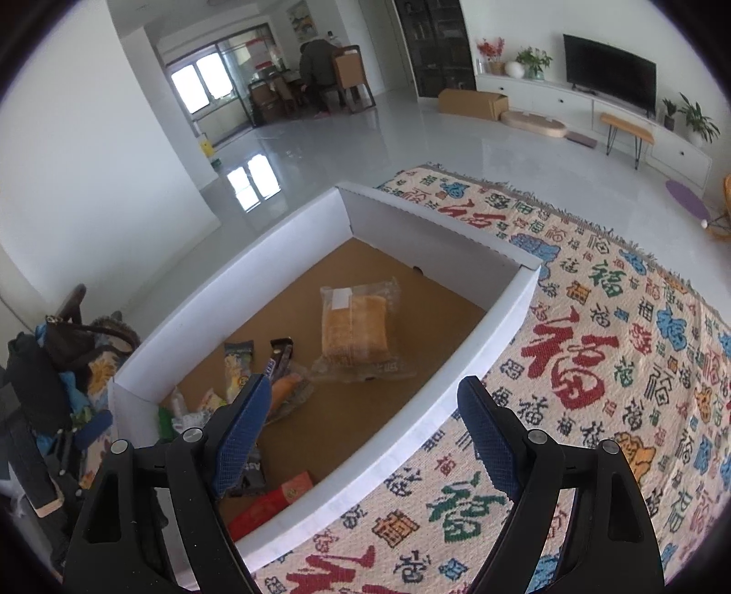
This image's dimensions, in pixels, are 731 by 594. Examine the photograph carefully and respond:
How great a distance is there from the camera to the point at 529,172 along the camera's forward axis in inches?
54.17

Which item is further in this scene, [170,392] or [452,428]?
[170,392]

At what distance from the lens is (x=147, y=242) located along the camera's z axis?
1.436 meters

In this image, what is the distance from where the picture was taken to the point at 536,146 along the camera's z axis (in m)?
1.550

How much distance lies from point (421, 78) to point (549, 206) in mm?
3046

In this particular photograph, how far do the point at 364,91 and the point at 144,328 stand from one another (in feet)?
11.205

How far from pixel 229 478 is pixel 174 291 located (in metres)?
1.831

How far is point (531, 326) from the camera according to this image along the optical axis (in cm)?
28.5

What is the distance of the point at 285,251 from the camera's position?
392mm

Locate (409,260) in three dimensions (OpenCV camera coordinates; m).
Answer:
(0.066, -0.058, 0.378)

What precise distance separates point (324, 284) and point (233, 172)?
2927 millimetres

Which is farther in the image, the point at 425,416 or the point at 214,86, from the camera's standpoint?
the point at 214,86

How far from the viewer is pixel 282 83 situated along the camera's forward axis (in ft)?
10.060

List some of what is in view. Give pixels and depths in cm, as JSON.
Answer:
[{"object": "small wrapped bun", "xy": [283, 389], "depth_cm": 29.5}, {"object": "white cardboard box", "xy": [507, 315], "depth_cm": 20.0}, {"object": "patterned rug", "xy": [594, 365], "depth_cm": 22.9}]

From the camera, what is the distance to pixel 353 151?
2.052m

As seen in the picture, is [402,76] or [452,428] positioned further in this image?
[402,76]

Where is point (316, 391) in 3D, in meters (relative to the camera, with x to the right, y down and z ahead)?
(-0.050, 0.101, 0.305)

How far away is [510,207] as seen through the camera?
413 millimetres
